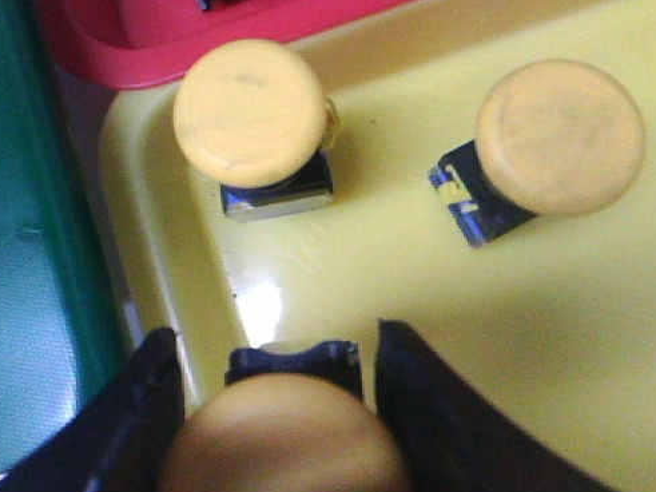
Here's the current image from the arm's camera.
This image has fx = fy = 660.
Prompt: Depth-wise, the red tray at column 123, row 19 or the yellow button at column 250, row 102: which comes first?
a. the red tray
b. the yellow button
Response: b. the yellow button

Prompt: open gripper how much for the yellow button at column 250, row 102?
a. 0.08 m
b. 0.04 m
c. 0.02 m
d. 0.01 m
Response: b. 0.04 m

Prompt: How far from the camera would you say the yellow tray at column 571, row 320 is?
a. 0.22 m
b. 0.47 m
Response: a. 0.22 m

